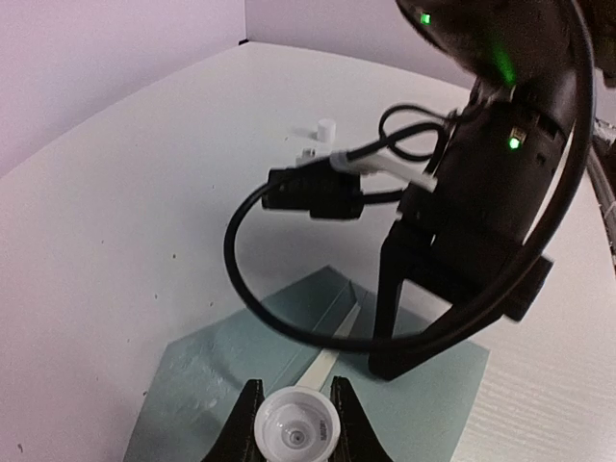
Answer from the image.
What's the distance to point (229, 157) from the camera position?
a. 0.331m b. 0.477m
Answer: a. 0.331m
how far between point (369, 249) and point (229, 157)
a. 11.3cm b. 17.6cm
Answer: b. 17.6cm
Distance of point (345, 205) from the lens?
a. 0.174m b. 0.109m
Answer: a. 0.174m
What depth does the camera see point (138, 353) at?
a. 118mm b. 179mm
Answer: b. 179mm
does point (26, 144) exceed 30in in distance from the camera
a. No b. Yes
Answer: a. No
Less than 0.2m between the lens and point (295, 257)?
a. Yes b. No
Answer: b. No
